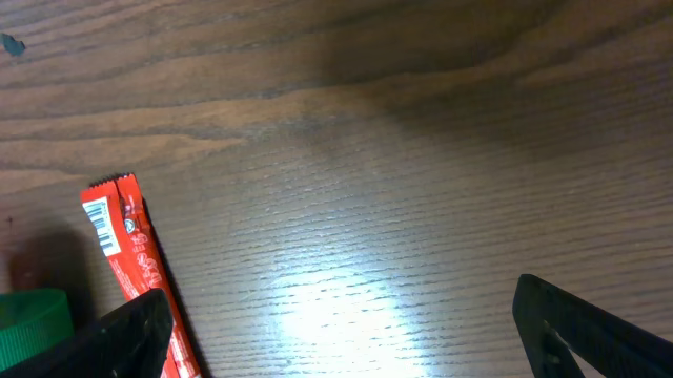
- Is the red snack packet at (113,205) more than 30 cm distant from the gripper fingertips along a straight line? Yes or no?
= No.
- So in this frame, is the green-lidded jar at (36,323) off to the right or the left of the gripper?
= left
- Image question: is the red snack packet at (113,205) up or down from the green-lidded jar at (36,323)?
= up
